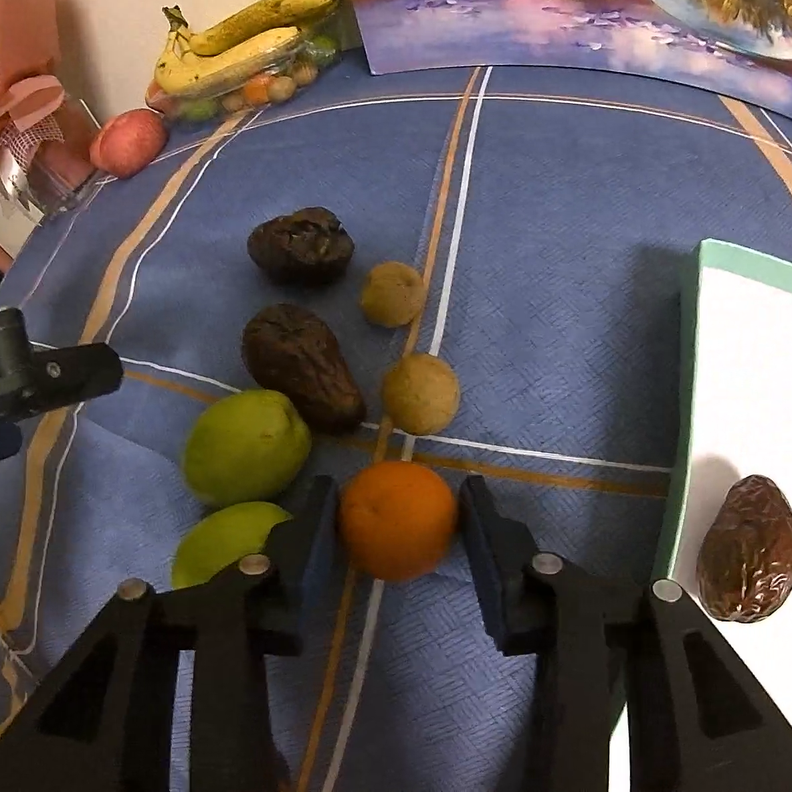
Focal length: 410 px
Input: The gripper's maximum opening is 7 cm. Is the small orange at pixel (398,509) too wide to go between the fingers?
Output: no
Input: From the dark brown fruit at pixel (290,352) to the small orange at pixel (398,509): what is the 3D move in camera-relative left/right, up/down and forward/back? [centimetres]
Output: right: 4 cm; down: 4 cm; back: 3 cm
